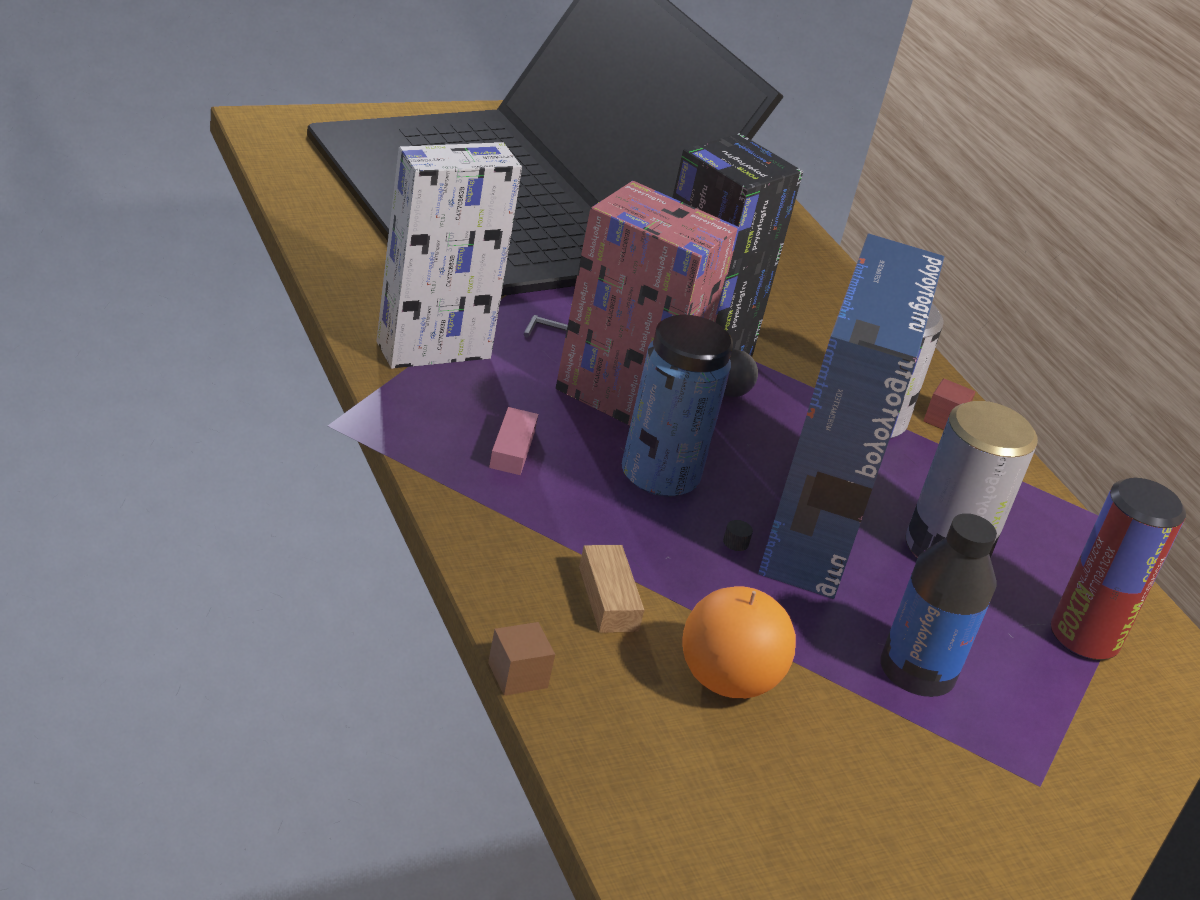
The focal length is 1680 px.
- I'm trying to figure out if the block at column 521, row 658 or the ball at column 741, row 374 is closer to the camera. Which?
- Closer: the block
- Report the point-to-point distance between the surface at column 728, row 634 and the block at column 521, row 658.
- Just about 13.4 centimeters.
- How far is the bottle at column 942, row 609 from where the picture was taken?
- Maybe 111.1 centimeters.
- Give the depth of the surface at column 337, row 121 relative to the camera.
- Its depth is about 166.1 centimeters.
